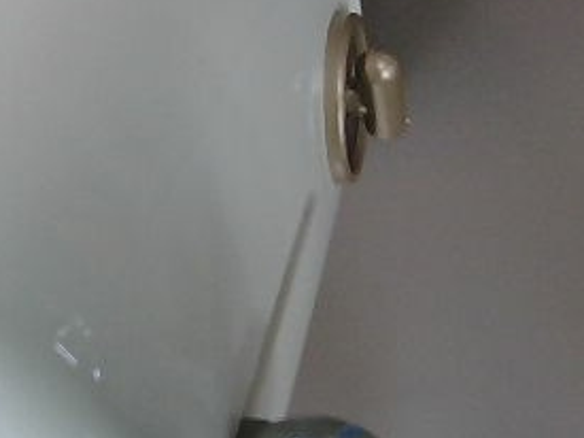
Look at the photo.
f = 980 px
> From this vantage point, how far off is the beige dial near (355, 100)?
approximately 21.6 centimeters
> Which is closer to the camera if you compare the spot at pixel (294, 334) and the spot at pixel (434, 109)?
the spot at pixel (294, 334)
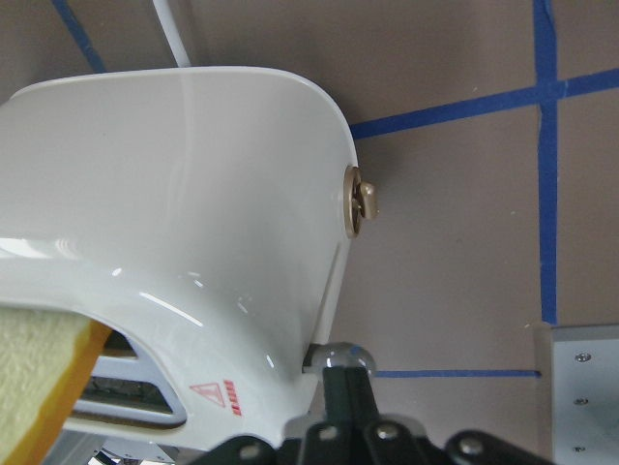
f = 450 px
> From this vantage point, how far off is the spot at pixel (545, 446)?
approximately 43.5 centimeters
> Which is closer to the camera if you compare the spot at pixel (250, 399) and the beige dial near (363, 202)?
the spot at pixel (250, 399)
